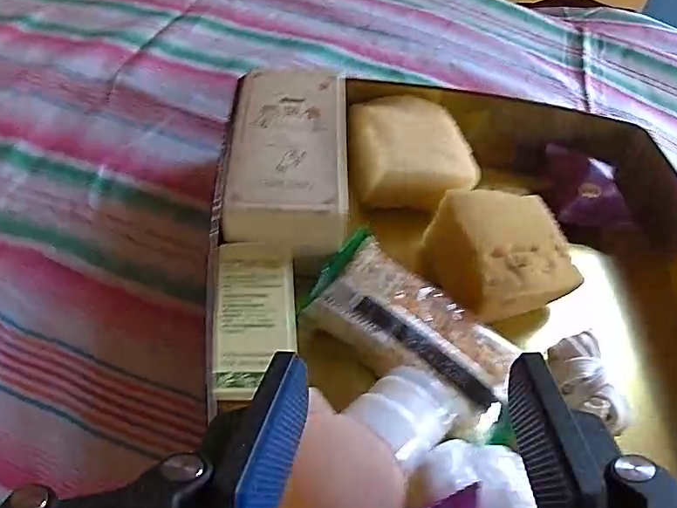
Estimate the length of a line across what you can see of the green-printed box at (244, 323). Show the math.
Real size ≈ 3.4 cm
Opposite edges: (210, 323), (296, 323)
Size in pixels = 296 − 210 = 86 px
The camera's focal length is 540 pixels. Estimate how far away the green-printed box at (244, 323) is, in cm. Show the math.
Distance from the camera = focal length × real size / size in pixels = 540 × 3.4 / 86 = 21.3 cm
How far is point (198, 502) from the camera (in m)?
0.07
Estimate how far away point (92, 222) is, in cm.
24.6
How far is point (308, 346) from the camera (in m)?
0.23
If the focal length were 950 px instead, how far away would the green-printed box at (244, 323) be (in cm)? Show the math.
Distance from the camera = focal length × real size / size in pixels = 950 × 3.4 / 86 = 37.6 cm
